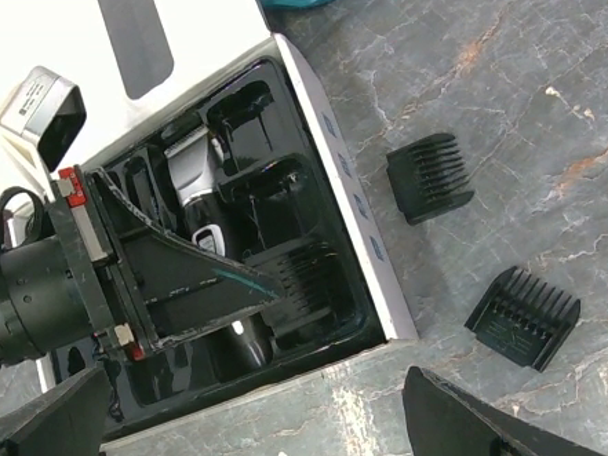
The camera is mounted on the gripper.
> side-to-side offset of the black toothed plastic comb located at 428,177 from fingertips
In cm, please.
10.7 centimeters right
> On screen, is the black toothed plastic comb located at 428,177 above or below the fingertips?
above
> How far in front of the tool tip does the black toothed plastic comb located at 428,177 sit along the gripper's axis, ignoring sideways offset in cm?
19.9 centimeters
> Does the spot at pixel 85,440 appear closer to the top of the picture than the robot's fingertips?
no
